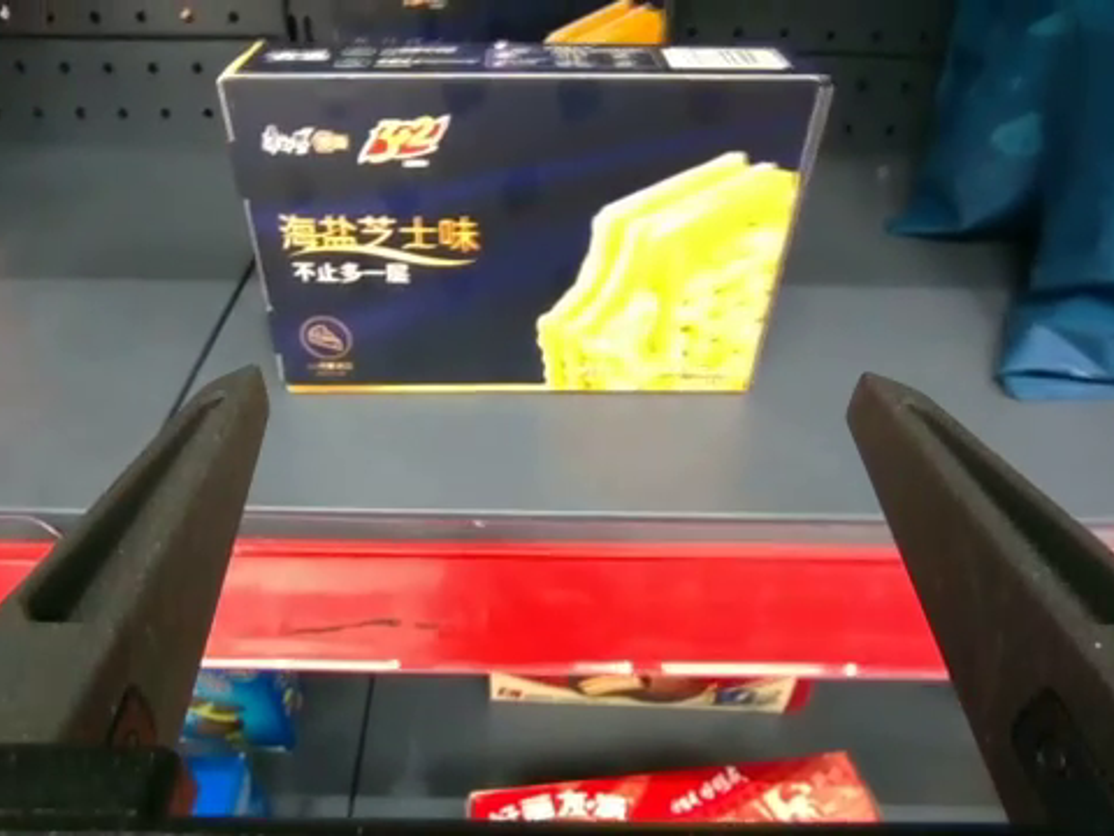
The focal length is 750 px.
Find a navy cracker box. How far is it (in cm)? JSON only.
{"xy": [521, 198], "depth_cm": 22.4}
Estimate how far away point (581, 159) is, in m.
0.217
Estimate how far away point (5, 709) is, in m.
0.064
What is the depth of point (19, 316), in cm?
30.8
